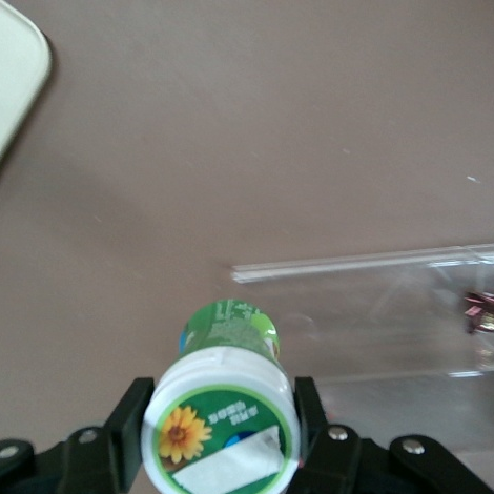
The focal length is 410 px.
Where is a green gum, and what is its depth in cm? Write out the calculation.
Location: (221, 423)
Endpoints: (149, 402), (293, 402)
Span in pixels = 293 - 149 = 144 px
Physical span ≈ 4.7 cm
Depth = focal length × physical span / span in pixels = 410 × 4.7 / 144 = 13.4 cm
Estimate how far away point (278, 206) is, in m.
0.396
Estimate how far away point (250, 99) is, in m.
0.377
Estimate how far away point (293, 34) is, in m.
0.365
